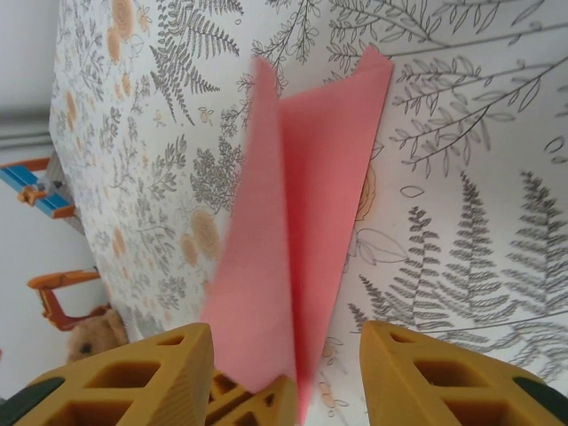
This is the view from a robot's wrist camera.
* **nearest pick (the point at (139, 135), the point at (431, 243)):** the point at (431, 243)
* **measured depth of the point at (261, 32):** 17 cm
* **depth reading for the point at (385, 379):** 7 cm
